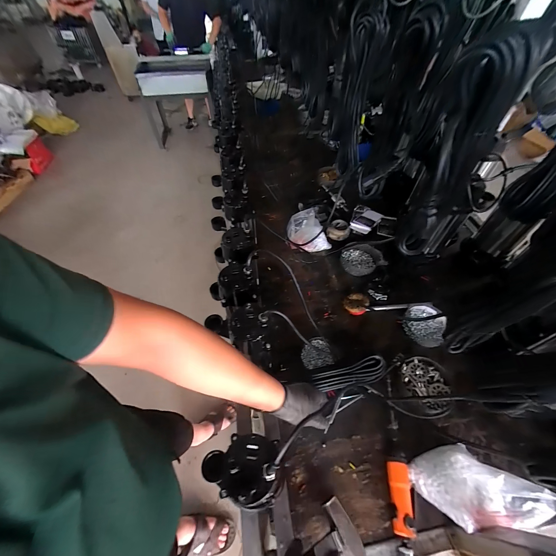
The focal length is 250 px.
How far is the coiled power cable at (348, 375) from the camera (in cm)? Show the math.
Endpoints: (314, 385), (386, 363)
Real size ≈ 19.1 cm
Size in pixels = √((386 - 314)² + (385 - 363)²) = 75 px
Depth = focal length · real size / size in pixels = 250 · 19.1 / 75 = 63.7 cm
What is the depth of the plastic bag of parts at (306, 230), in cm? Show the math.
Endpoints: (300, 211), (319, 252)
Real size ≈ 17.0 cm
Size in pixels = √((319 - 300)² + (252 - 211)²) = 45 px
Depth = focal length · real size / size in pixels = 250 · 17.0 / 45 = 94.4 cm
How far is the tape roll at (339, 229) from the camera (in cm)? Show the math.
Endpoints: (325, 230), (350, 230)
Real size ≈ 10.1 cm
Size in pixels = 350 - 325 = 25 px
Depth = focal length · real size / size in pixels = 250 · 10.1 / 25 = 101.0 cm
